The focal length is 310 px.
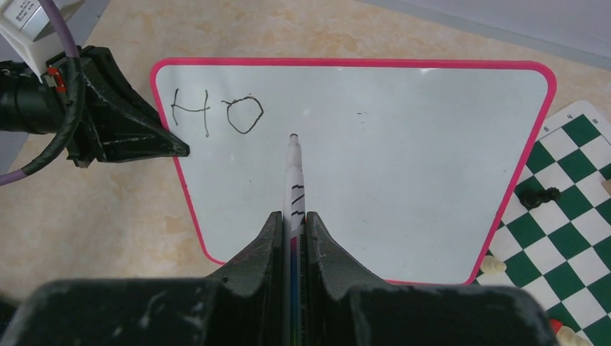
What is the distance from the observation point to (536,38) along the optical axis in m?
0.473

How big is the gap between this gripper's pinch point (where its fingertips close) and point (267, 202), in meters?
0.210

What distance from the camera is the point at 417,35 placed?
497mm

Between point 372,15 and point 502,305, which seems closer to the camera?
point 502,305

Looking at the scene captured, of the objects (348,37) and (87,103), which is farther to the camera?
(348,37)

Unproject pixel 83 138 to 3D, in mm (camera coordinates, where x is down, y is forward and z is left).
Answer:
(-35, 293, 212)

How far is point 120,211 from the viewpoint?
491mm

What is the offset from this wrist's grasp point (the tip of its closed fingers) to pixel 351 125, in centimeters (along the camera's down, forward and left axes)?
(-6.7, 14.0, -4.6)

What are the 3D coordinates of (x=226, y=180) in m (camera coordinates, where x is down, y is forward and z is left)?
(0.006, 0.346, 0.088)

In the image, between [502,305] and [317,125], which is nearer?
[502,305]

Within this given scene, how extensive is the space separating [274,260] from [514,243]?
0.442 m

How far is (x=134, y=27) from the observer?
1.859 feet

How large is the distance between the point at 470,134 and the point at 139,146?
322 mm

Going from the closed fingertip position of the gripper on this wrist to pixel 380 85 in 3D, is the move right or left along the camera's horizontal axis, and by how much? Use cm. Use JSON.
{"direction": "right", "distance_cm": 6.7}

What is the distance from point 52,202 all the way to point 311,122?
1.597 ft

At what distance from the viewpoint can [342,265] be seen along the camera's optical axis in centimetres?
8.2

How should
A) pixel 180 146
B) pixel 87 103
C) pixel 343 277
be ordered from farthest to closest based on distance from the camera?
pixel 180 146 → pixel 87 103 → pixel 343 277

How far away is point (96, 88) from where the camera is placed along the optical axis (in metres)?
0.271

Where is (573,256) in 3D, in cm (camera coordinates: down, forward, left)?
(10.7, 40.2, -34.9)

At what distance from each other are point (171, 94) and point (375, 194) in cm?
22.8

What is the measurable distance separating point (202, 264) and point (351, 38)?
0.426m

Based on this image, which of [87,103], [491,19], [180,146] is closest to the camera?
[87,103]

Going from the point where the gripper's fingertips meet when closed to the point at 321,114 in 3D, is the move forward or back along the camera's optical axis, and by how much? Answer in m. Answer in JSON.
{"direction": "forward", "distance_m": 0.137}

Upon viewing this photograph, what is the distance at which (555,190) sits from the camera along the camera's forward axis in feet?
1.214

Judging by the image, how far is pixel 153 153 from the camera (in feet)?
1.063

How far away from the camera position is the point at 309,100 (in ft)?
0.917

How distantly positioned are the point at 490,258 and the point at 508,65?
10.45 inches
